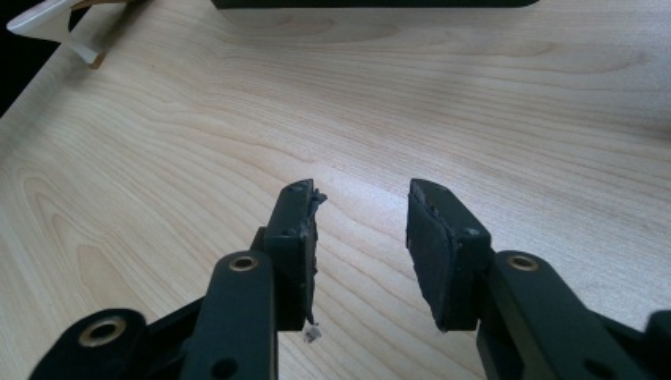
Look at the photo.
By how much does the camera's distance to the spot at x=152, y=273 exceed its distance to the spot at x=529, y=260?
(1) 0.138m
(2) 0.074m
(3) 0.259m
(4) 0.483m

(1)

Estimate how far from the lens the spot at x=18, y=171 is.
(1) 0.347m
(2) 0.080m
(3) 0.038m
(4) 0.167m

(1)

Which one is less deep in the scene, the spot at x=505, y=144 or the spot at x=624, y=252?
(1) the spot at x=505, y=144
(2) the spot at x=624, y=252

(2)

Let me know the depth of the spot at x=163, y=205.
(1) 0.230m
(2) 0.119m
(3) 0.445m

(1)

I want to know how far the spot at x=18, y=171 is from the spot at x=328, y=319.
(1) 0.381m
(2) 0.786m

(1)

Quick one: depth of the spot at x=328, y=319?
(1) 0.227m
(2) 0.151m

(2)

